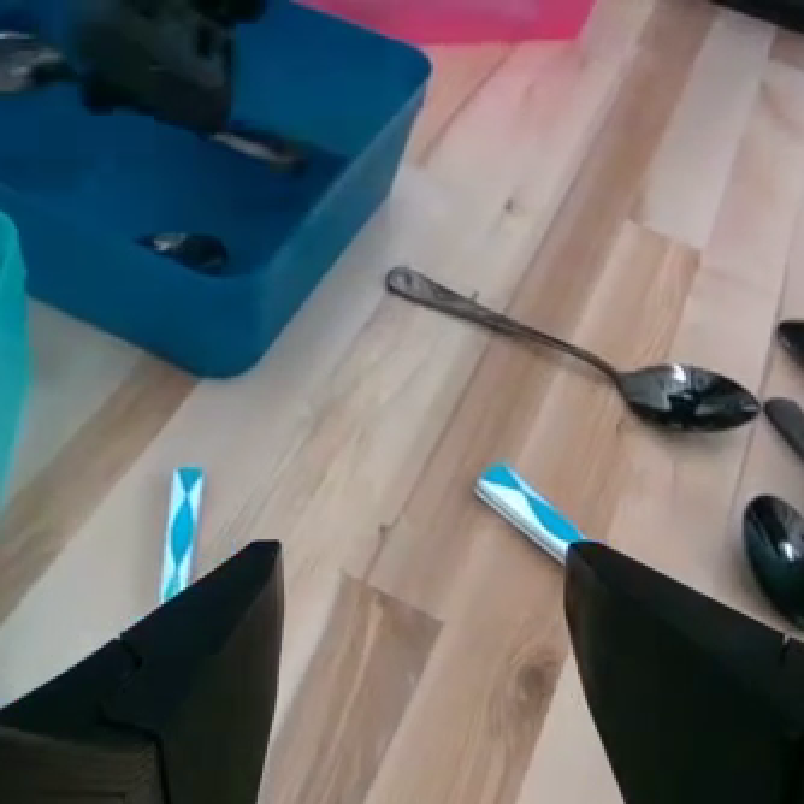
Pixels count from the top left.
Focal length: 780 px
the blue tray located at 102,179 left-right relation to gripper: left
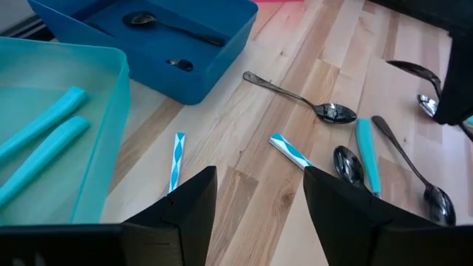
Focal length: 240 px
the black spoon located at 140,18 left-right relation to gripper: left
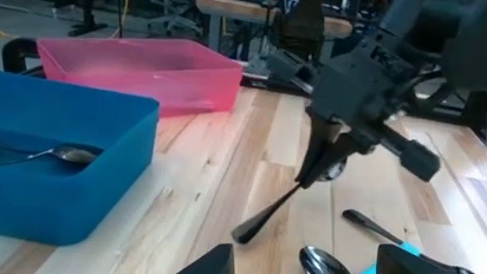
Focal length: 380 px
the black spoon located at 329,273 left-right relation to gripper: right
